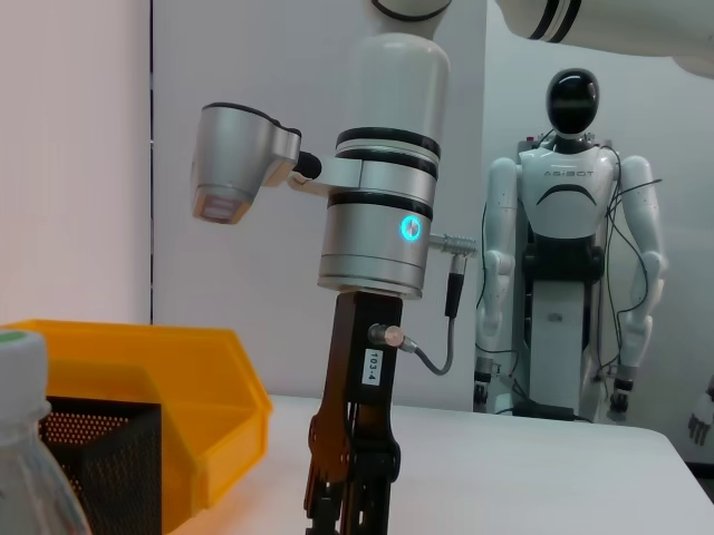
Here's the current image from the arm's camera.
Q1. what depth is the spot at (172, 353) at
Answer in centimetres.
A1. 52.9 cm

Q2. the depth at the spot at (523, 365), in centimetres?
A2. 239.9 cm

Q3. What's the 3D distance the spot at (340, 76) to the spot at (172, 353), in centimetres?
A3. 39.7 cm

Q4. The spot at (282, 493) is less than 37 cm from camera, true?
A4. no

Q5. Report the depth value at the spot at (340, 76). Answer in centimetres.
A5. 77.3 cm

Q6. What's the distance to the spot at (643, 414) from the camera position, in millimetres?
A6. 2447 mm

